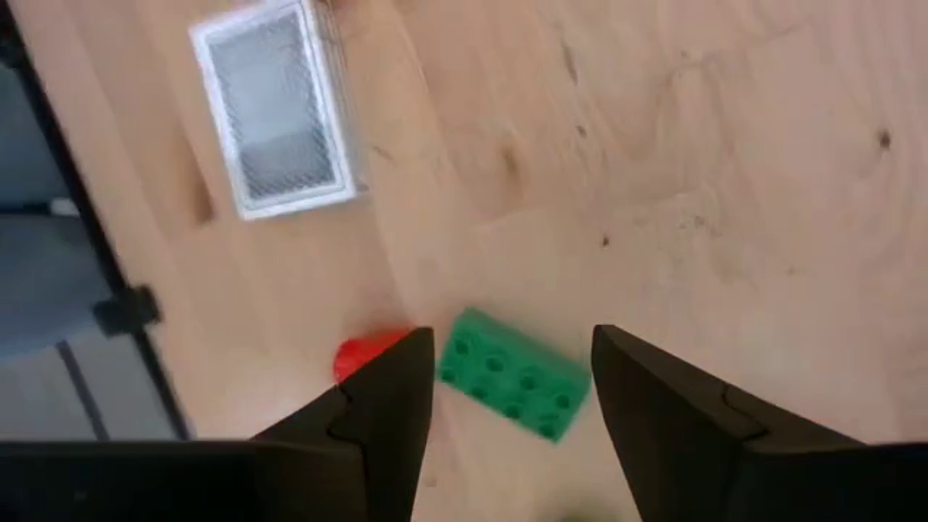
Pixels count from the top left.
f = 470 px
Physically, the green block is about 63 millimeters in length.
The width across the green block works out to 37 millimeters.
From the viewpoint of this photo, the card is 212 millimeters away.
